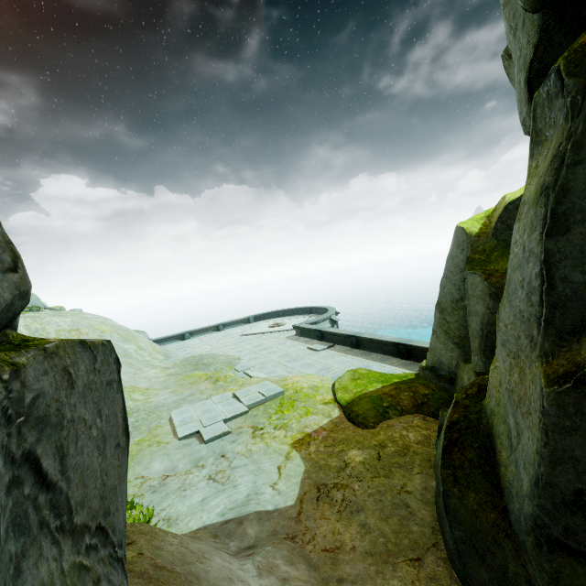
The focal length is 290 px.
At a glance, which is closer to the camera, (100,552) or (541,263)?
(100,552)

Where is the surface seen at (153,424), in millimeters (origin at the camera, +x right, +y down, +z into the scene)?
(-5157, 4852, 10820)

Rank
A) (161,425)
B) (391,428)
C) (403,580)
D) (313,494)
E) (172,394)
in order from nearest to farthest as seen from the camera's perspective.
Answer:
(403,580)
(313,494)
(391,428)
(161,425)
(172,394)

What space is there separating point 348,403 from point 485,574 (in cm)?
568

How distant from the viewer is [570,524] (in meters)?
2.98

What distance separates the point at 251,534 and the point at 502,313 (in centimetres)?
579

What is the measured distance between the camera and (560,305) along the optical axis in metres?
3.28

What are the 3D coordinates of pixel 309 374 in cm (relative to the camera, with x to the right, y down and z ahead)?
(80, 382, 1381)

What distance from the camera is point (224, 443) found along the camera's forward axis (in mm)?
8789

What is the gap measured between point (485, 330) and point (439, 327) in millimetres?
2765

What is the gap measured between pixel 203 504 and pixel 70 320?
69.7 feet

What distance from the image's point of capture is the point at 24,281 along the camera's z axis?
4.98ft

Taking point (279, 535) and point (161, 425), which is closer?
point (279, 535)

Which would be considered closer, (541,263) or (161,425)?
(541,263)

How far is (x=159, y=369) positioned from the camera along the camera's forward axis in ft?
59.9

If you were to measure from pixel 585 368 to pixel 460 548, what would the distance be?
3.07 meters

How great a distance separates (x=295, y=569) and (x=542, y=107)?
7.35 meters

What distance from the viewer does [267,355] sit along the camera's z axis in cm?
1964

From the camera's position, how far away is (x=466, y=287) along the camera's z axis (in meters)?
8.03

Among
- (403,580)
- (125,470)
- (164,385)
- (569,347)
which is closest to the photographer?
(125,470)

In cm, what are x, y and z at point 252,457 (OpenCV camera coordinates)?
(-109, 440, 785)

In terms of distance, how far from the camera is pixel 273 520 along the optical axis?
18.6ft

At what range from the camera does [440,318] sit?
10008 mm
